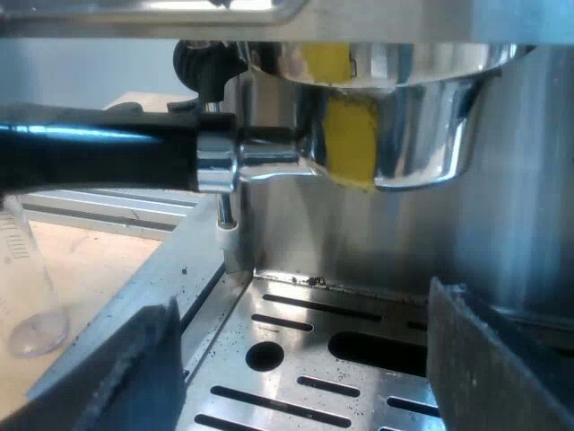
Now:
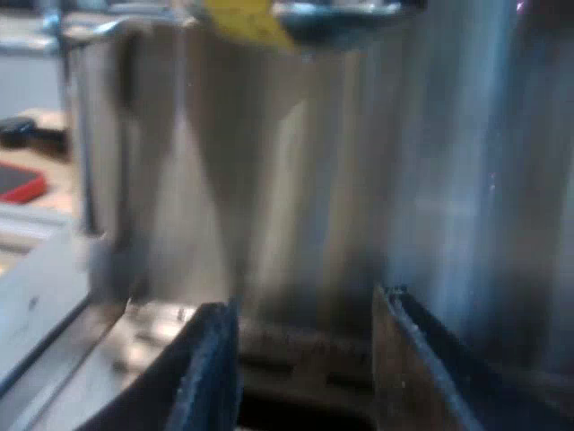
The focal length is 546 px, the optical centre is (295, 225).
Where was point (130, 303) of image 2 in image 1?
[255, 272]
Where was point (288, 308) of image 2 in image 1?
[372, 274]
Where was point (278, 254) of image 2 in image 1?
[364, 236]
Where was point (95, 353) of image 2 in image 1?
[238, 308]
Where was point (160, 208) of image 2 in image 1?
[277, 205]
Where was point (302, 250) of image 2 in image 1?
[382, 233]
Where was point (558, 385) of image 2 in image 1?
out of view
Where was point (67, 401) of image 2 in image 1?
[226, 341]
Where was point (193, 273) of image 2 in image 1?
[301, 249]
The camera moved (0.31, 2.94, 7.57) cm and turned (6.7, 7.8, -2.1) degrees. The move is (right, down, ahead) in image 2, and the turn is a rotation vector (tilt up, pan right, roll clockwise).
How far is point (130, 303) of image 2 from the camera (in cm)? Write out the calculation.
Same point in image 1: (255, 272)
Lens distortion: small
Without the rotation = (255, 272) rotated by (-6.7, -7.8, 2.1) degrees = (175, 336)
Parallax in x = 175 - 130 = 45 px
Pixels from centre = 175 - 295 = -120 px
Depth = (focal length * move right - pixels from centre * move ahead) / parallax = (546 * 0.31 - (-120) * 7.57) / 45 = (169.26 - (-908.4)) / 45 = 1077.66 / 45 = 23.9 cm
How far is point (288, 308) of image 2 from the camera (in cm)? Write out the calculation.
Same point in image 1: (372, 274)
Lens distortion: small
Without the rotation = (372, 274) rotated by (-6.7, -7.8, 2.1) degrees = (295, 340)
Parallax in y = 340 - 308 = 32 px
Pixels from centre = 340 - 225 = 115 px
Depth = (focal length * move down - pixels from centre * move ahead) / parallax = (546 * 2.94 - 115 * 7.57) / 32 = (1605.24 - 870.55) / 32 = 734.69 / 32 = 23.0 cm
